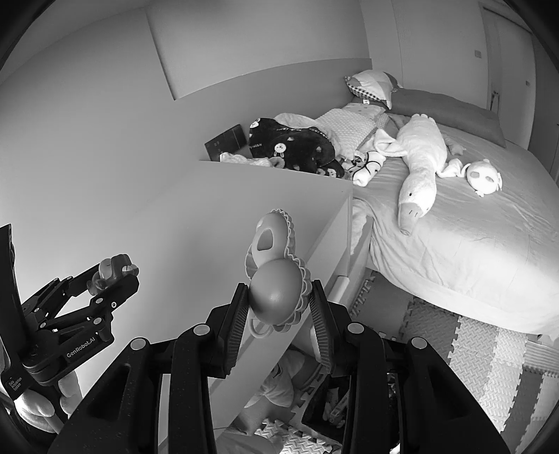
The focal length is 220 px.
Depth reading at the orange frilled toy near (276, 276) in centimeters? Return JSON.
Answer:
{"result_cm": 11.3}
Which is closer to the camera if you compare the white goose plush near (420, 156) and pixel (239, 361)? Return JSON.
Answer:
{"result": "pixel (239, 361)"}
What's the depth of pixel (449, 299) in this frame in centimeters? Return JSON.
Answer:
{"result_cm": 69.9}
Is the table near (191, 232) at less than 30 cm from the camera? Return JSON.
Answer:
{"result": false}
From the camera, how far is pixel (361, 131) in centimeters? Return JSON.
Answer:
{"result_cm": 88.6}
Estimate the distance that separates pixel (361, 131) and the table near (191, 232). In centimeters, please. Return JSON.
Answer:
{"result_cm": 87.1}
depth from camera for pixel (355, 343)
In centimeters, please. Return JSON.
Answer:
{"result_cm": 6.8}
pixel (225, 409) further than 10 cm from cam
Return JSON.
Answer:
{"result": true}
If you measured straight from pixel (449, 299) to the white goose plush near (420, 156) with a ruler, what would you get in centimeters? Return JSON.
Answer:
{"result_cm": 64.0}
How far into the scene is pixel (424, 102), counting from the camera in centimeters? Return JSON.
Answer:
{"result_cm": 121.2}
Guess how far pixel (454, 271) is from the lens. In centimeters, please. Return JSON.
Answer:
{"result_cm": 61.7}
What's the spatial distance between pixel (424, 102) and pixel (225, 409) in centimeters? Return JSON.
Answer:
{"result_cm": 201.5}
